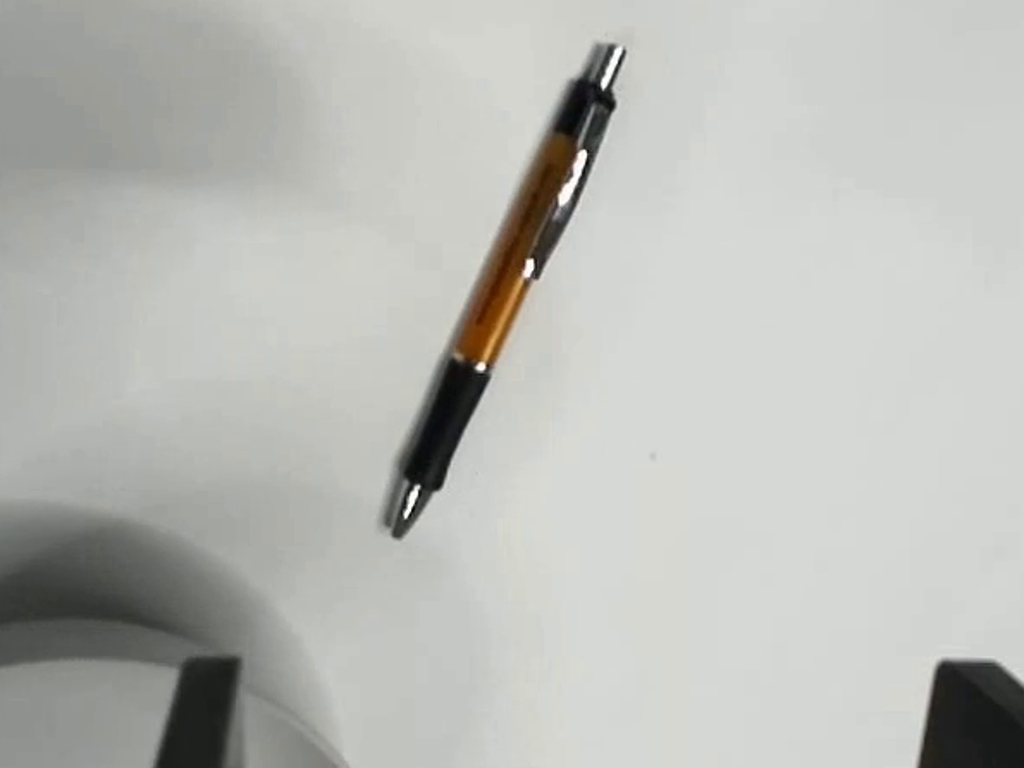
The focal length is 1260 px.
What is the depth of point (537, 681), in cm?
40.0
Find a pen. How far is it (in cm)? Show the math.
Position in the image: (549, 192)
Endpoints: (389, 527), (619, 45)
Size in pixels = sqrt((619 - 389)**2 + (527 - 45)**2) = 534 px
Physical size ~ 13.8 cm
Depth = focal length * physical size / size in pixels = 1260 * 13.8 / 534 = 32.6 cm
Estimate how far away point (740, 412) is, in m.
0.376
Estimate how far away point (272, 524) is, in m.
0.352
